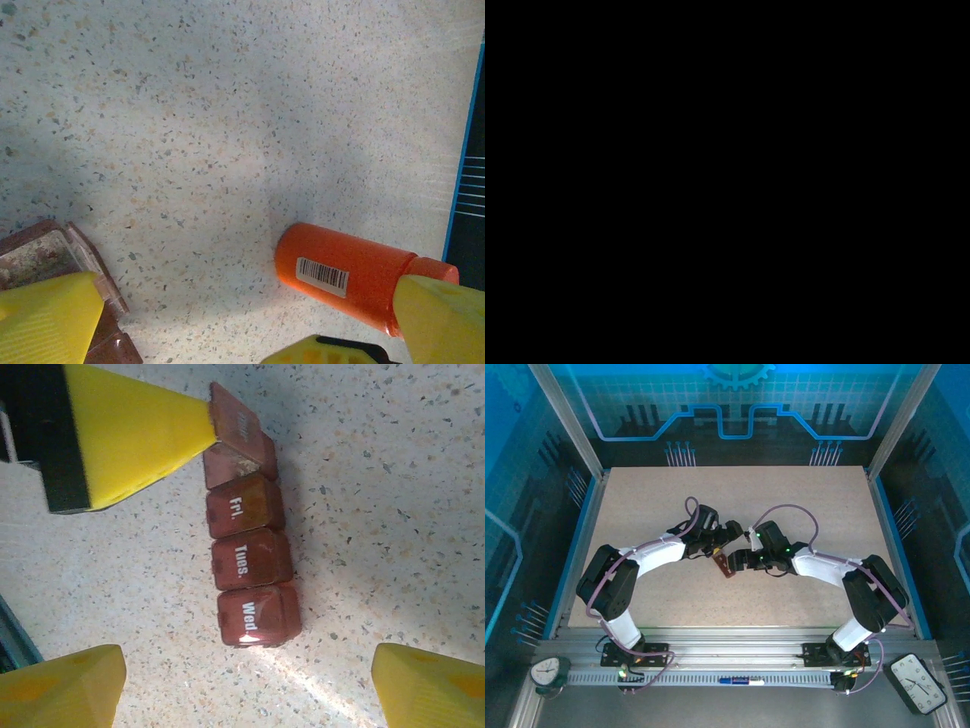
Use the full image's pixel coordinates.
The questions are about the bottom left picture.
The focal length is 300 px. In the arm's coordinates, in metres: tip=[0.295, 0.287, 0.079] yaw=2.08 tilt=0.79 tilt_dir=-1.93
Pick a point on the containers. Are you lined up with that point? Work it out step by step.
Containers: at (250, 553)
Where the gripper would land if lowered straight down: (322, 628)
Gap right in the picture ≈ -0.028 m
Gap up in the picture ≈ 0.038 m
Picture right, in the arm's axes = (cos(yaw), sin(yaw)) = (cos(2.08), sin(2.08)) = (-0.487, 0.873)
Picture up, in the arm's axes = (-sin(yaw), cos(yaw)) = (-0.873, -0.487)
Move = gap right × picture right + gap up × picture up = -0.028 × (-0.487, 0.873) + 0.038 × (-0.873, -0.487) = (-0.020, -0.043) m
Target = tip + move = (0.295, 0.287) + (-0.020, -0.043) = (0.275, 0.244) m
Distance to move = √((-0.020)² + (-0.043)²) = 0.047 m
Lined up (within 0.02 m)? 0.047 ≥ 0.02, so no
